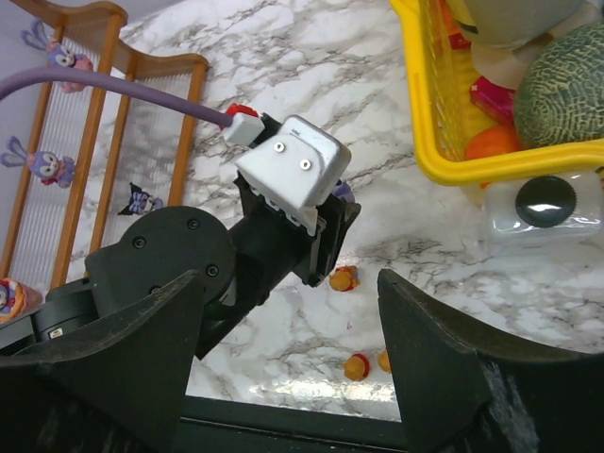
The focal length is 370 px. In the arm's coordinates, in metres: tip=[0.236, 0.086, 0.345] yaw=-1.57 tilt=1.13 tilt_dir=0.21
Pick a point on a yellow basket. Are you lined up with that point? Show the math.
Yellow basket: pixel (435, 104)
Going straight down, the gripper lands at: (412, 296)
Error right in the picture ≈ 0.056 m
Error up in the picture ≈ 0.126 m
Picture right, in the arm's axes = (cos(yaw), sin(yaw)) = (cos(-1.57), sin(-1.57)) = (0.001, -1.000)
Picture up, in the arm's axes = (-sin(yaw), cos(yaw)) = (1.000, 0.001)
Move = error right × picture right + error up × picture up = 0.056 × (0.001, -1.000) + 0.126 × (1.000, 0.001) = (0.126, -0.056) m
Target = tip + move = (0.236, 0.086) + (0.126, -0.056) = (0.362, 0.030) m
Length of the move = √(0.126² + (-0.056)²) = 0.138 m
Lined up (within 0.02 m)? 0.138 ≥ 0.02, so no
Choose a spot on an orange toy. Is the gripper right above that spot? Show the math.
Orange toy: pixel (343, 280)
Going straight down, the gripper lands at: (412, 296)
Error right in the picture ≈ -0.074 m
Error up in the picture ≈ 0.020 m
Picture right, in the arm's axes = (cos(yaw), sin(yaw)) = (cos(-1.57), sin(-1.57)) = (0.001, -1.000)
Picture up, in the arm's axes = (-sin(yaw), cos(yaw)) = (1.000, 0.001)
Move = error right × picture right + error up × picture up = -0.074 × (0.001, -1.000) + 0.020 × (1.000, 0.001) = (0.020, 0.074) m
Target = tip + move = (0.236, 0.086) + (0.020, 0.074) = (0.256, 0.160) m
Length of the move = √(0.020² + 0.074²) = 0.077 m
Lined up (within 0.02 m)? 0.077 ≥ 0.02, so no
